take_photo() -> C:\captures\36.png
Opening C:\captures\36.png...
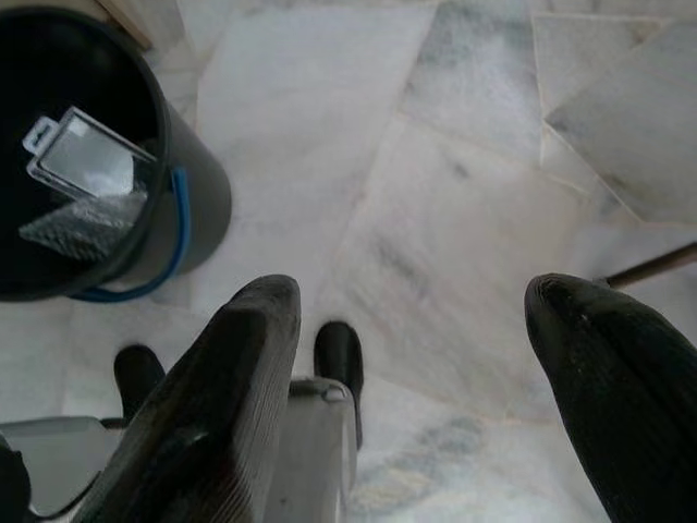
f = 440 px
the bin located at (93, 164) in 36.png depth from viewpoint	609 millimeters
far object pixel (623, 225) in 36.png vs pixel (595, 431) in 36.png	pixel (623, 225) in 36.png
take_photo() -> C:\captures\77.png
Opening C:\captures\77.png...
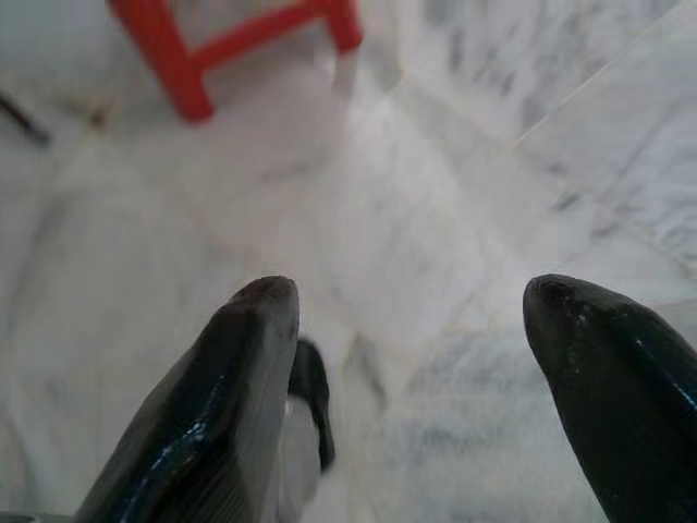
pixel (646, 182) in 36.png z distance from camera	683 millimeters
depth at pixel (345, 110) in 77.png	763 millimeters
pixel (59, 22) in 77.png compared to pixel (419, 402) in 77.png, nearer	pixel (419, 402) in 77.png
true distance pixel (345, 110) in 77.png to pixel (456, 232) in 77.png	285 millimeters
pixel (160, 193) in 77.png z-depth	813 millimeters
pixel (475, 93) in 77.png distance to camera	727 millimeters
